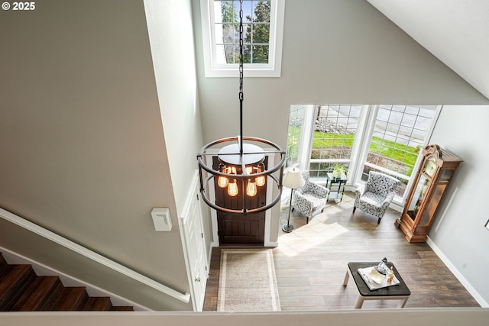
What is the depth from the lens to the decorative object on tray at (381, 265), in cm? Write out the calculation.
Opposite edges: (386, 258), (376, 269)
Real size parallel to the image plane ≈ 22.5 cm
Size in the image = √((386 - 376)² + (269 - 258)²) = 15 px
Focal length ≈ 270 px
Distance = focal length · real size / size in the image = 270 · 22.5 / 15 = 405.0 cm
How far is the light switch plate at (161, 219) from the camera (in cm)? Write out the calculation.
Opposite edges: (161, 207), (161, 231)
Real size parallel to the image plane ≈ 22.0 cm
Size in the image = 231 - 207 = 24 px
Distance = focal length · real size / size in the image = 270 · 22.0 / 24 = 247.5 cm
